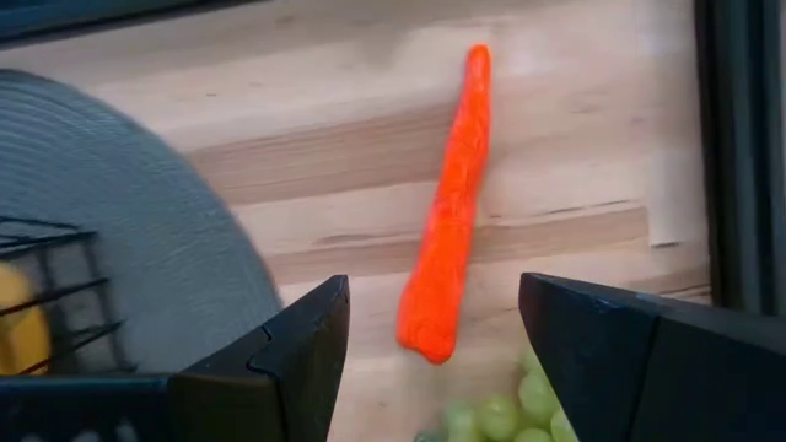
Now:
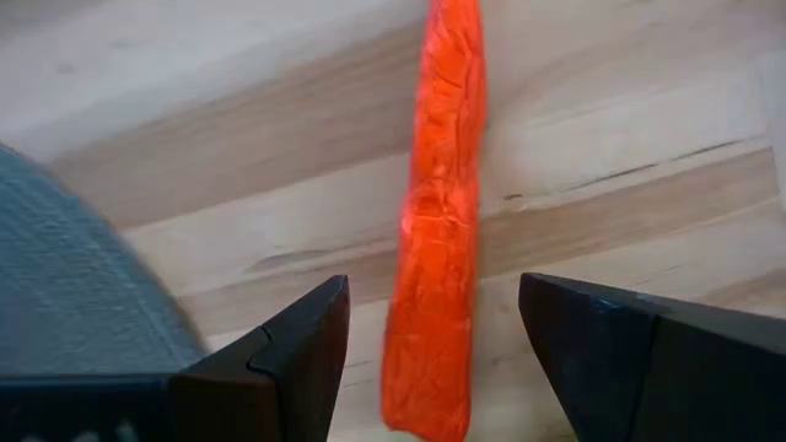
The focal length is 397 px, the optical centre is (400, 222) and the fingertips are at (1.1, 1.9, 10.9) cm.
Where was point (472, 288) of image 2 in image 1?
[465, 270]
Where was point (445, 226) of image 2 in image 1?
[454, 230]
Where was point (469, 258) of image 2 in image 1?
[466, 251]
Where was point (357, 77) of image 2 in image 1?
[409, 130]
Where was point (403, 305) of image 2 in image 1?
[421, 275]
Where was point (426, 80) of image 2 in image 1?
[453, 142]
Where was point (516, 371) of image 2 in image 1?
[486, 327]
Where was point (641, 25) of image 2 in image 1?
[582, 124]
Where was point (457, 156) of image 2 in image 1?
[466, 188]
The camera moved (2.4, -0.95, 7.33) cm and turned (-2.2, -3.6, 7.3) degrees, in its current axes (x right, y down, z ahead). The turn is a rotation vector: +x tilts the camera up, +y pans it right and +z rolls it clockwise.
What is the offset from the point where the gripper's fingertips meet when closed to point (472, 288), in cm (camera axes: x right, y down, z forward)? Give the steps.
In image 1: (465, 270)
Lens distortion: small
Corrected for the turn = (465, 270) rotated by (2.2, 3.6, -7.3) degrees = (495, 245)
Shift in y = 245 - 288 = -43 px
Pixels from centre = 245 - 222 = 23 px
Depth = (focal length · move down - pixels from centre · move ahead) / shift = (397 · (-0.95) - 23 · 7.33) / (-43) = (-377.15 - 168.59) / (-43) = -545.74 / (-43) = 12.7 cm
Right of the camera = (x - centre x) · depth / focal length = (472 - 400) · 12.7 / 397 = 2.3 cm
Down from the camera = (y - centre y) · depth / focal length = (288 - 222) · 12.7 / 397 = 2.1 cm
From the fingertips = (right, down, depth) - fingertips = (2.3, 2.1, 12.7) - (1.1, 1.9, 10.9) = (1.2, 0.2, 1.8) cm
Would closing now pinch that exact spot? no
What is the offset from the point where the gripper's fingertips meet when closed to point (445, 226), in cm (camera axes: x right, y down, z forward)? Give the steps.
In image 1: (454, 230)
Lens distortion: small
Corrected for the turn = (454, 230) rotated by (2.2, 3.6, -7.3) degrees = (479, 206)
Shift in x = 479 - 445 = 34 px
Pixels from centre = 479 - 400 = 79 px
Depth = (focal length · move right - pixels from centre · move ahead) / shift = (397 · 2.4 - 79 · 7.33) / 34 = (952.8 - 579.07) / 34 = 373.73 / 34 = 11.0 cm
Right of the camera = (x - centre x) · depth / focal length = (445 - 400) · 11.0 / 397 = 1.2 cm
Down from the camera = (y - centre y) · depth / focal length = (226 - 222) · 11.0 / 397 = 0.1 cm
From the fingertips = (right, down, depth) - fingertips = (1.2, 0.1, 11.0) - (1.1, 1.9, 10.9) = (0.1, -1.8, 0.1) cm
Would closing now pinch that exact spot? maybe
